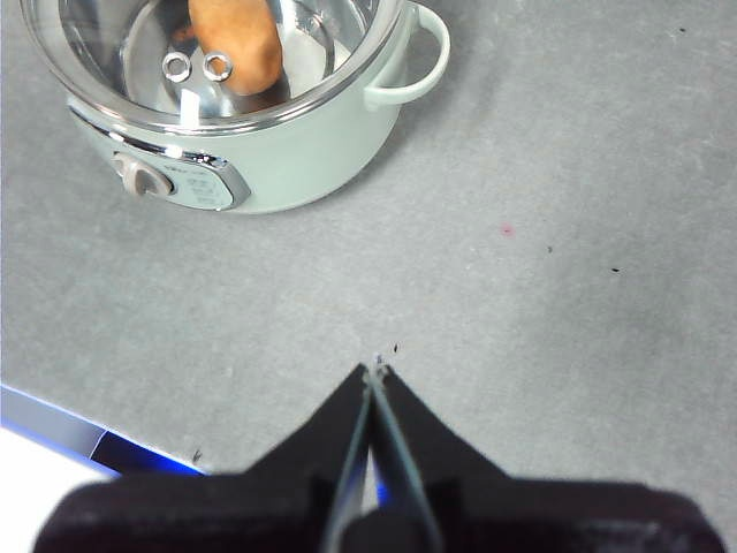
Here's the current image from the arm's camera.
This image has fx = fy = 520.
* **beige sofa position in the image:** not in this picture
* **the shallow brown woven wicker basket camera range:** not in the image
* **nearer of the surface at column 58, row 152 and the potato:** the potato
* **camera depth of the pot at pixel column 289, row 151:** 33 cm
